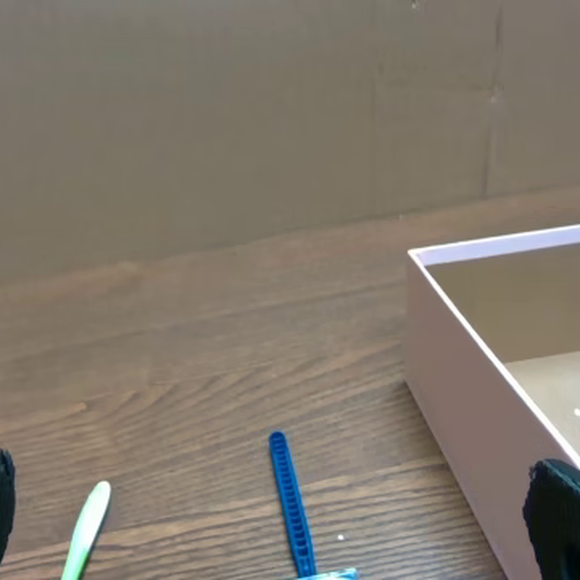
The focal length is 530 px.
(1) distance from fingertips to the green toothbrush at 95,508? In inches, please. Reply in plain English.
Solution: The straight-line distance between the gripper tips and the green toothbrush at 95,508 is 9.7 in.
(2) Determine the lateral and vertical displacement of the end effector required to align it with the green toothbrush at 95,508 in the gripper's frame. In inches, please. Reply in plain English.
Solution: Aligning the claw with the green toothbrush at 95,508 in the gripper frame takes 4.0 in left and 6.7 in down.
